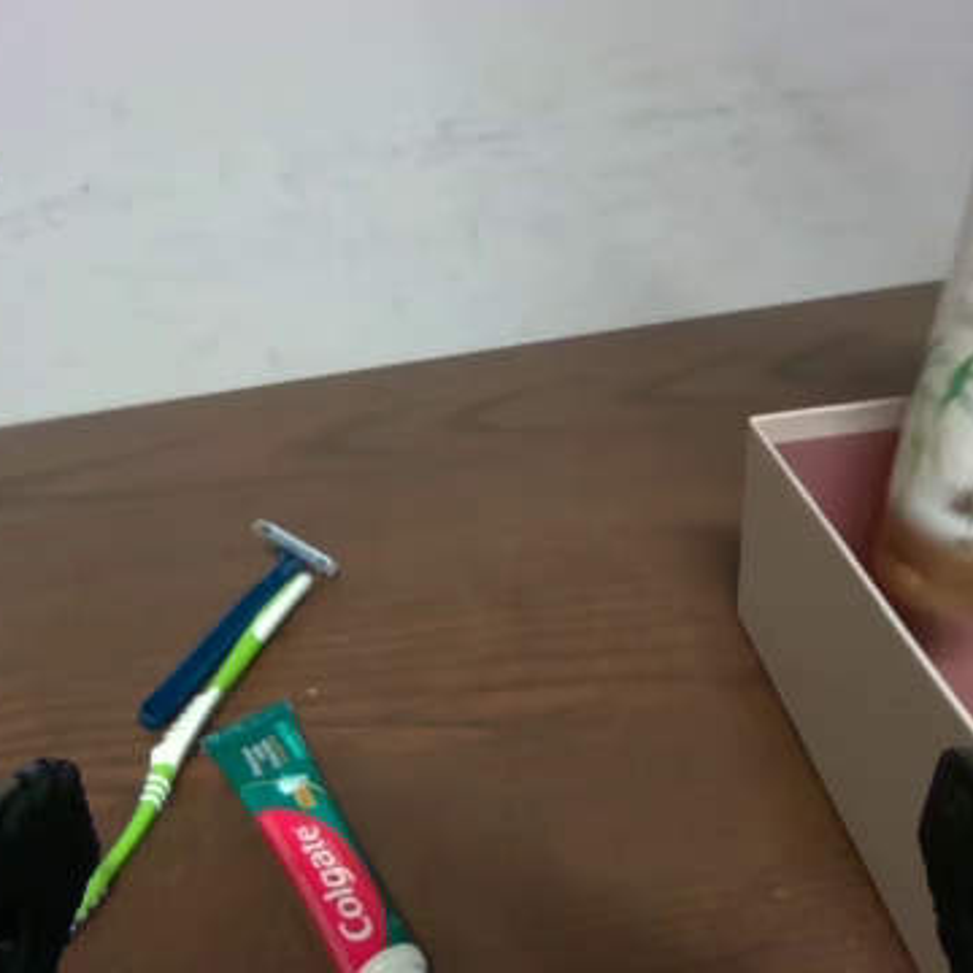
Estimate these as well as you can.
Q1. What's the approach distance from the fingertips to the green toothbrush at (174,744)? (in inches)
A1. 6.9 in.

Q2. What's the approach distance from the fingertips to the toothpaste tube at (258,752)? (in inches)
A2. 6.6 in.

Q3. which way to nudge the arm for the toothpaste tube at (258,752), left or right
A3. Left.

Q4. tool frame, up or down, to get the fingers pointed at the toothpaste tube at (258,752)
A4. Down.

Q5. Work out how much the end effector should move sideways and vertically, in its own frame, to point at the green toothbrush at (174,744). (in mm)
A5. 114 mm left and 154 mm down.

